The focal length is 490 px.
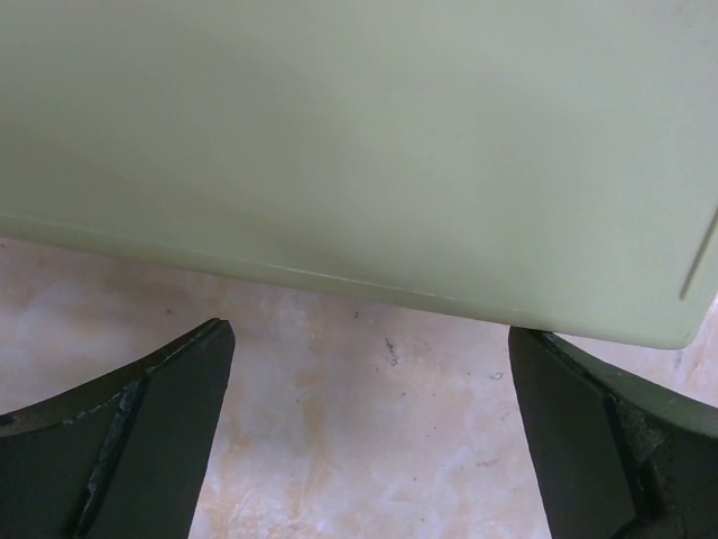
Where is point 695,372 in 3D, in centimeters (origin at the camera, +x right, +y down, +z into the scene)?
(17.5, 5.4, 24.7)

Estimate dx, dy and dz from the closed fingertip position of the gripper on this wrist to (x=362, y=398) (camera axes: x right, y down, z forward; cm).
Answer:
(-0.2, 3.3, 4.8)

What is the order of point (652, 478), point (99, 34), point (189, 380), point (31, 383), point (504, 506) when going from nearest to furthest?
1. point (652, 478)
2. point (99, 34)
3. point (189, 380)
4. point (31, 383)
5. point (504, 506)

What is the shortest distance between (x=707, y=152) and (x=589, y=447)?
3.14 inches

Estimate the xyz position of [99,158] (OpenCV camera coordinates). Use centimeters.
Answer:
(-5.3, -2.2, 9.9)

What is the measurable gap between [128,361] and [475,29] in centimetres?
15.3

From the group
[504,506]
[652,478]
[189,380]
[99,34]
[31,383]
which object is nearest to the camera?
[652,478]

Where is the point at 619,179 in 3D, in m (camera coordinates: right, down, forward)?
(0.064, -0.022, 0.117)

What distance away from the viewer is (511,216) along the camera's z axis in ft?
0.380

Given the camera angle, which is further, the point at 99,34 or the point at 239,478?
the point at 239,478

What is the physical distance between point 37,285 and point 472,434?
0.585ft

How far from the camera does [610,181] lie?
117 millimetres

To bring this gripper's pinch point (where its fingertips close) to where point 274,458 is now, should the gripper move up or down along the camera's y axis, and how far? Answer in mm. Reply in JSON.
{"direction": "down", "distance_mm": 54}

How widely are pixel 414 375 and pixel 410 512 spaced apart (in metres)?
0.059

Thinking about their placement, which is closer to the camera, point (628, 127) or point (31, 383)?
point (628, 127)

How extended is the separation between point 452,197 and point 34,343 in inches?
5.81

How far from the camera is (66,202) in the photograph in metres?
0.100

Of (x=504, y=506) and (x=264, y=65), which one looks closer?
(x=264, y=65)

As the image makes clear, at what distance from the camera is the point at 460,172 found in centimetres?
11.1

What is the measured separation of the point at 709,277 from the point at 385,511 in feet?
0.488

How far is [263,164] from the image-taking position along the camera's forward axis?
0.105 m

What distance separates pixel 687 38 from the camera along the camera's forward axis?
108mm

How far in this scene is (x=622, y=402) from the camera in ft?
0.271

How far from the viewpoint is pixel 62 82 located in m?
0.094

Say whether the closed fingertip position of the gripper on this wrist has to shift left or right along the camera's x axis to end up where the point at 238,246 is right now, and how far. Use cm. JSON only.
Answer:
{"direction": "left", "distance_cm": 3.0}

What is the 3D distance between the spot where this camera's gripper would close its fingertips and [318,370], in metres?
0.051

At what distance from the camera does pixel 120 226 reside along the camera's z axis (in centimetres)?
10.3
